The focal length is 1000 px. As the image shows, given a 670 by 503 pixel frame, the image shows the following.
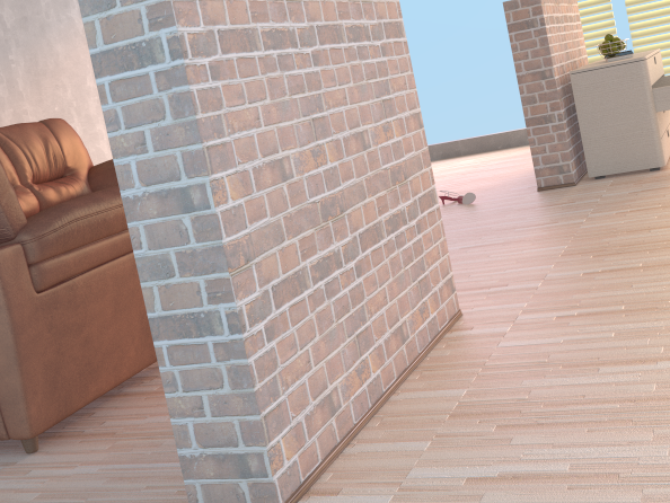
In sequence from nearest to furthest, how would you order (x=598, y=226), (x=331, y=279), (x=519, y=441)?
1. (x=519, y=441)
2. (x=331, y=279)
3. (x=598, y=226)

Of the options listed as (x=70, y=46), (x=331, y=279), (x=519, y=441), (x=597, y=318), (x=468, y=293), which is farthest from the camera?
(x=70, y=46)

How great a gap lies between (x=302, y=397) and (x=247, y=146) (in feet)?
1.74

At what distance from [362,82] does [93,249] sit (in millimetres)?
896

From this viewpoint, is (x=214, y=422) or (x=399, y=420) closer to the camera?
(x=214, y=422)

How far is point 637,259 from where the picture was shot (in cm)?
351

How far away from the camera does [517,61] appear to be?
18.1 ft

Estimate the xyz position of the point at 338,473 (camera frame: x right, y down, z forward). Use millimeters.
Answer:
(6, 456, 2109)

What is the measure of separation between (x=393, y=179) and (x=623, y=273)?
0.99 metres

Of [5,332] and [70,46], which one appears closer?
[5,332]

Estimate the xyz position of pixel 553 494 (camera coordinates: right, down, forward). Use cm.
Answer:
(38, 43, 183)

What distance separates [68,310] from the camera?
271 centimetres

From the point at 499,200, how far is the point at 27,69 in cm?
357

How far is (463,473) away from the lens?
200 cm

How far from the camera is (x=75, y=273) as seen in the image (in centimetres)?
274

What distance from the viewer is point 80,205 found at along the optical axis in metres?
2.78

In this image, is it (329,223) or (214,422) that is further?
(329,223)

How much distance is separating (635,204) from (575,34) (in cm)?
215

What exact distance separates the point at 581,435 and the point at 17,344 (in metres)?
1.38

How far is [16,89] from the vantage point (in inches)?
270

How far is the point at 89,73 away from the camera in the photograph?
7.69 m

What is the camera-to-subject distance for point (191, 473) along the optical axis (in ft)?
6.54

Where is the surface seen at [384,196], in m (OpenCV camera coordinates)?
(0.13, -0.15, 2.71)
